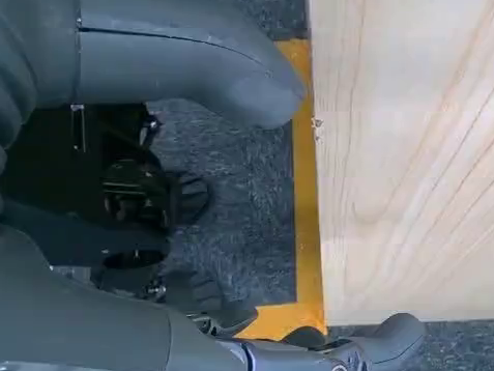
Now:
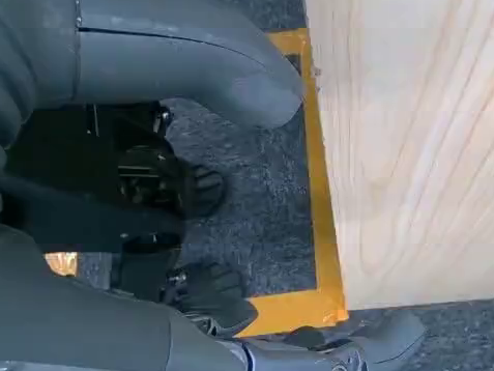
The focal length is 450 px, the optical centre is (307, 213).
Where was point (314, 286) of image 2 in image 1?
[294, 300]
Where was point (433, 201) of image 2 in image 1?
[420, 237]
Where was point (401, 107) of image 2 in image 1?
[397, 156]
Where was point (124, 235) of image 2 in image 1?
[106, 251]
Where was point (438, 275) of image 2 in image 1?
[419, 299]
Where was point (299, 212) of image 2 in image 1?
[283, 225]
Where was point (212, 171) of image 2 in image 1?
[197, 178]
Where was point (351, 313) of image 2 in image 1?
[330, 329]
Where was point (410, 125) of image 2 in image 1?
[405, 172]
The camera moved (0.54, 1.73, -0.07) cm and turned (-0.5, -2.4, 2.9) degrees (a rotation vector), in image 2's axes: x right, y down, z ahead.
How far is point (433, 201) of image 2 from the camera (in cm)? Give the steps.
Same point in image 1: (420, 237)
Lens distortion: small
With the camera's turn undone = (420, 237) rotated by (0.5, 2.4, -2.9) degrees = (441, 227)
Disparity in y = 227 - 201 = 26 px
Pixels from centre = 227 - 213 = 14 px
Depth = (focal length · move down - pixels from centre · move ahead) / disparity = (450 · 1.73 - 14 · (-0.07)) / 26 = (778.5 - (-0.98)) / 26 = 779.48 / 26 = 30.0 cm
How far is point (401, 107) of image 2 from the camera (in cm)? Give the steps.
Same point in image 1: (397, 156)
Lens distortion: small
With the camera's turn undone = (397, 156) rotated by (0.5, 2.4, -2.9) degrees = (414, 146)
Disparity in y = 146 - 107 = 39 px
Pixels from centre = 146 - 213 = -67 px
Depth = (focal length · move down - pixels from centre · move ahead) / disparity = (450 · 1.73 - (-67) · (-0.07)) / 39 = (778.5 - 4.69) / 39 = 773.81 / 39 = 19.8 cm
